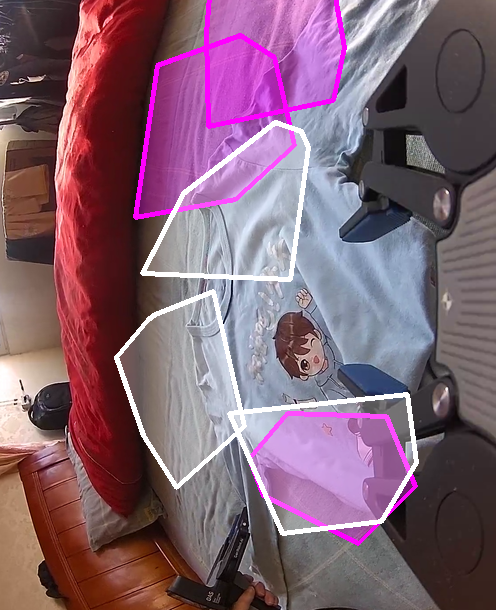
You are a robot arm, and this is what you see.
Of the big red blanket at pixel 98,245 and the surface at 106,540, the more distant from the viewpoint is the surface at 106,540.
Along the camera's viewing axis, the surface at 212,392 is 0.493 m out.
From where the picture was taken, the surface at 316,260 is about 0.263 m away.
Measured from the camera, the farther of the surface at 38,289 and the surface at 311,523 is the surface at 38,289.
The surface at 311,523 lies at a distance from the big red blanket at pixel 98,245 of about 0.611 m.
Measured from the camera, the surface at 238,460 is 0.456 m away.
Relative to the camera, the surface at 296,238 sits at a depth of 0.285 m.
